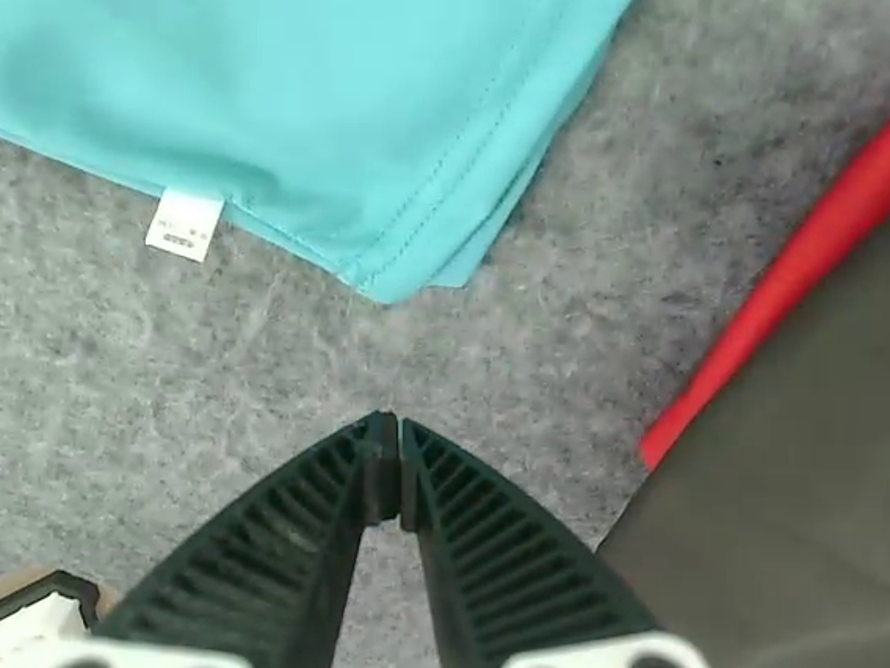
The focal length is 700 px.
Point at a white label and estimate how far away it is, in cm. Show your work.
Position in the image: (182, 223)
Opposite edges: (155, 212), (213, 232)
Span in the image = √((213 - 155)² + (232 - 212)²) = 61 px
True span ≈ 1.6 cm
Depth = focal length · true span / span in the image = 700 · 1.6 / 61 = 18.4 cm
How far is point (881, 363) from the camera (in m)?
0.146
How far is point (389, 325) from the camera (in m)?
0.208
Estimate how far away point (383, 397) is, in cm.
21.9
